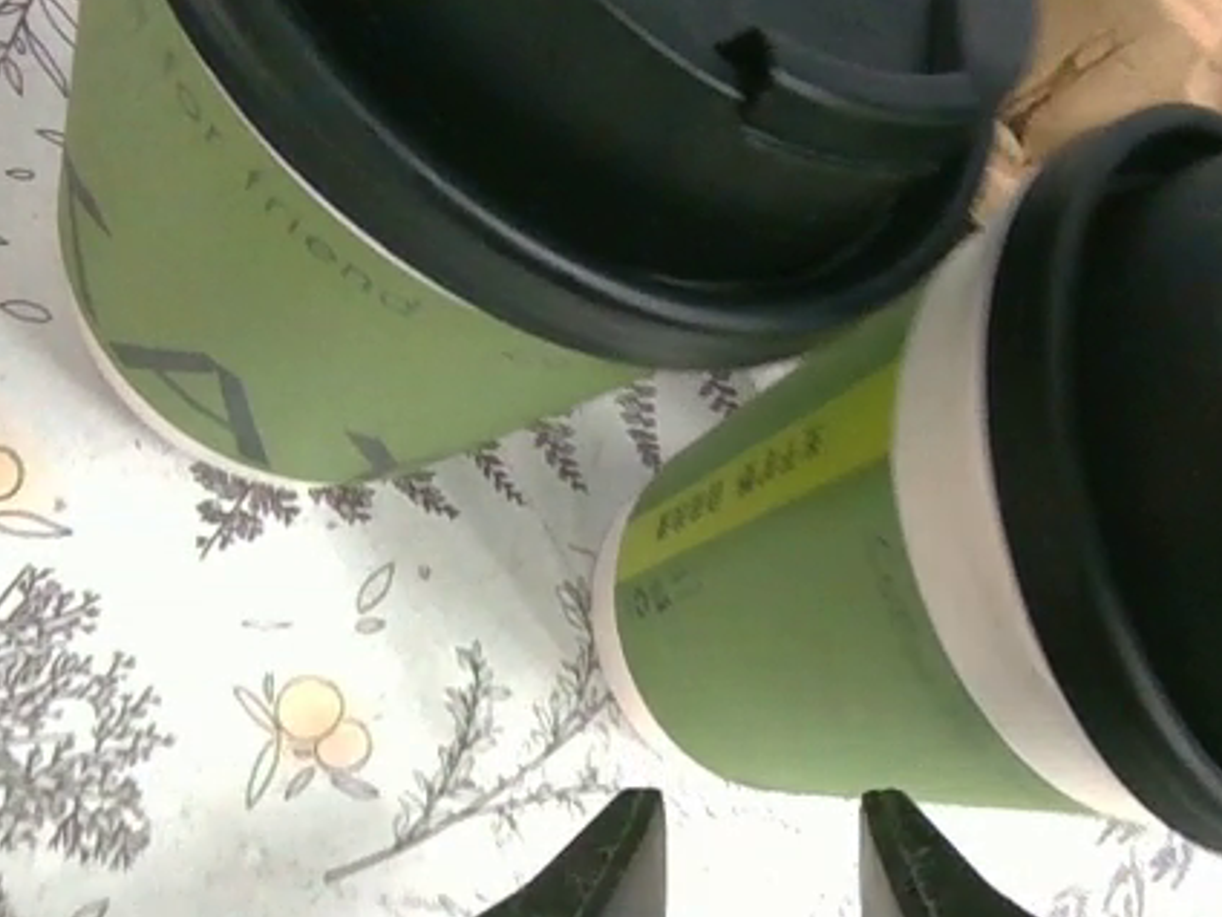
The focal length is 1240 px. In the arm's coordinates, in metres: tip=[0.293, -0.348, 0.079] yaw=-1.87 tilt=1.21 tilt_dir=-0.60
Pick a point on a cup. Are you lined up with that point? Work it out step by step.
Cup: at (926, 583)
Spot straight below the gripper: (505, 832)
Gap right in the picture: about 0.000 m
Gap up in the picture: about 0.021 m
Picture right, in the arm's axes = (cos(yaw), sin(yaw)) = (cos(-1.87), sin(-1.87)) = (-0.295, -0.956)
Picture up, in the arm's axes = (-sin(yaw), cos(yaw)) = (0.956, -0.295)
Move = gap right * picture right + gap up * picture up = 0.000 * (-0.295, -0.956) + 0.021 * (0.956, -0.295) = (0.020, -0.006) m
Target = tip + move = (0.293, -0.348) + (0.020, -0.006) = (0.313, -0.354) m
Length of the move = sqrt(0.020^2 + (-0.006)^2) = 0.021 m
Lined up (within 0.02 m)? 0.021 >= 0.02, so no
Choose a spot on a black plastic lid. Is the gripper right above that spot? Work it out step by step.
Black plastic lid: at (647, 131)
Spot straight below the gripper: (505, 832)
Gap right in the picture: about -0.050 m, ignoring height (the point only appears right of the landing spot because of the viewpoint)
Gap up in the picture: about 0.041 m
Picture right, in the arm's axes = (cos(yaw), sin(yaw)) = (cos(-1.87), sin(-1.87)) = (-0.295, -0.956)
Picture up, in the arm's axes = (-sin(yaw), cos(yaw)) = (0.956, -0.295)
Move = gap right * picture right + gap up * picture up = -0.050 * (-0.295, -0.956) + 0.041 * (0.956, -0.295) = (0.054, 0.036) m
Target = tip + move = (0.293, -0.348) + (0.054, 0.036) = (0.347, -0.312) m
Length of the move = sqrt(0.054^2 + 0.036^2) = 0.065 m
Lined up (within 0.02 m)? 0.065 >= 0.02, so no
